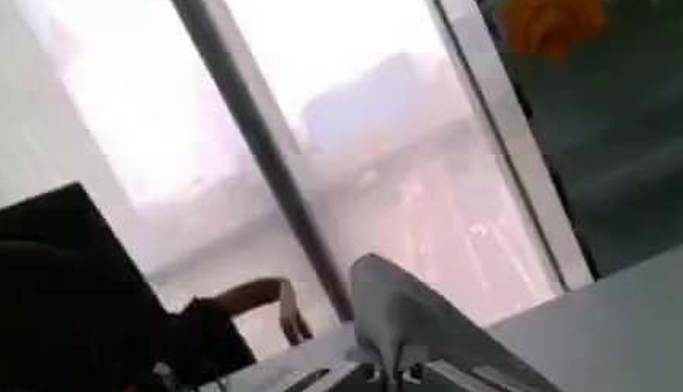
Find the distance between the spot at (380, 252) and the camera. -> 1.80 m
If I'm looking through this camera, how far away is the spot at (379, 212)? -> 1.77 m
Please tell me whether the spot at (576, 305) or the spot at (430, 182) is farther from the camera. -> The spot at (430, 182)
